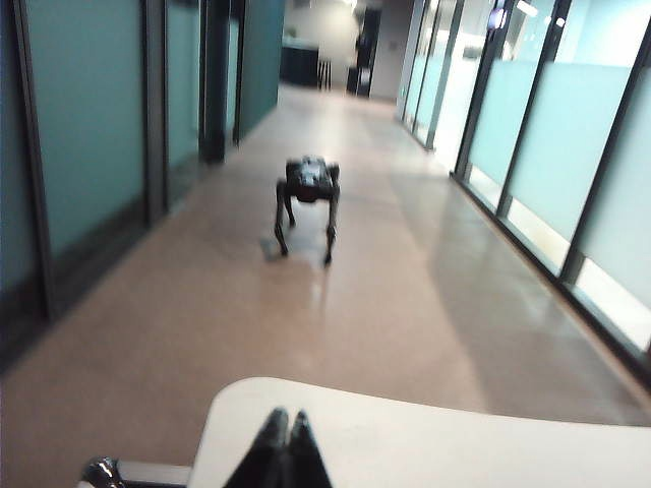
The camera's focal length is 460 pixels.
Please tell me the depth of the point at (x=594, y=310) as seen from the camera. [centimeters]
approx. 204 centimeters
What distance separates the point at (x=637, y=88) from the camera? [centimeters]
approx. 190 centimeters
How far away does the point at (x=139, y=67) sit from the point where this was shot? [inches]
approx. 73 inches
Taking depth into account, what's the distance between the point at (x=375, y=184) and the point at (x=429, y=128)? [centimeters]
approx. 151 centimeters
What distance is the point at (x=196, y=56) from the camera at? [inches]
approx. 102 inches
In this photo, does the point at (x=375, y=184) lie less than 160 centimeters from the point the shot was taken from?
no
